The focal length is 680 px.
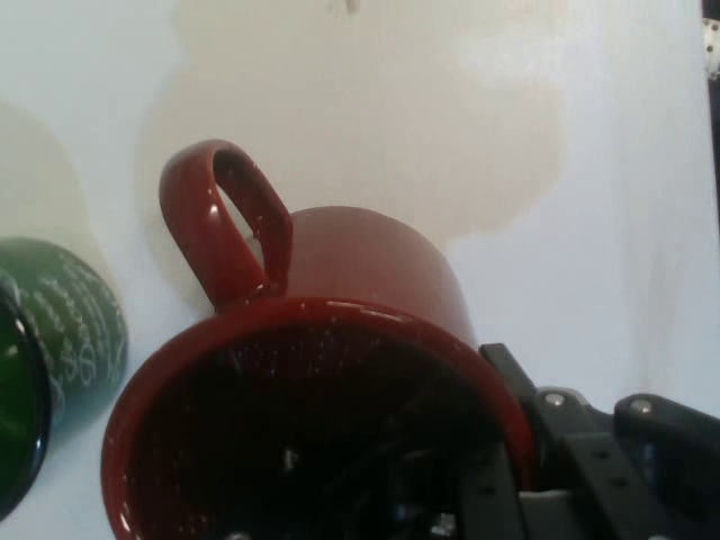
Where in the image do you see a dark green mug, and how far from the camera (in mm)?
(57, 338), 209 mm

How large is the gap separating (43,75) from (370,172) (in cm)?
12.7

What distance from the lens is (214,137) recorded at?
25.8cm

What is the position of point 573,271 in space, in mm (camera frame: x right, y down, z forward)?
(81, 1, 261)

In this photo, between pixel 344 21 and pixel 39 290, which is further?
pixel 344 21

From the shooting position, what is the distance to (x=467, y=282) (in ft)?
0.86

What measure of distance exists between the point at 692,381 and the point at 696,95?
10.9 cm

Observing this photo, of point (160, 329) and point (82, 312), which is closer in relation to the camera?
point (82, 312)

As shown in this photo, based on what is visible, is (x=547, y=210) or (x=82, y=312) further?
(x=547, y=210)

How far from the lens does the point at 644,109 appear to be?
25.2 cm

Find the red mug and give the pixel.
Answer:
(360,281)

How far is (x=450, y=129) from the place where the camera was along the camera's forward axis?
25.5cm

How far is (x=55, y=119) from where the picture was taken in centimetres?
25.8

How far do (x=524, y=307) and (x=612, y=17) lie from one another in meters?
0.11

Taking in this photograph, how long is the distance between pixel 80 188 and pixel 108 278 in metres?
0.04

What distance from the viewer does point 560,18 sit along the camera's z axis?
0.817 feet

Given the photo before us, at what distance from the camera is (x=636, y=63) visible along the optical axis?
0.821 feet

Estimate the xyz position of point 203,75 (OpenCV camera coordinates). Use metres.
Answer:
(-0.059, -0.072, 0.255)

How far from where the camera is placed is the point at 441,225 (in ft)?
0.85
